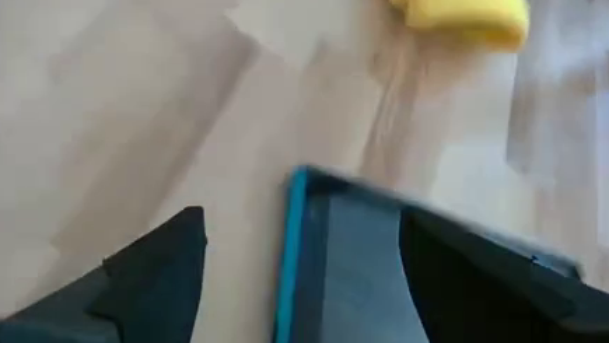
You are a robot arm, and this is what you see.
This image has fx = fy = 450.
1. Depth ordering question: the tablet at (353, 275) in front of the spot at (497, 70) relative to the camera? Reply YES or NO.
YES
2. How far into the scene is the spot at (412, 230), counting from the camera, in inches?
4.0
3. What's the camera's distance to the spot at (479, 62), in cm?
31.5
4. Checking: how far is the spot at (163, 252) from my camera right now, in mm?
77
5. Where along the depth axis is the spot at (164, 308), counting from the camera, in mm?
74
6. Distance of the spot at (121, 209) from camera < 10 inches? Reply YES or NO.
YES
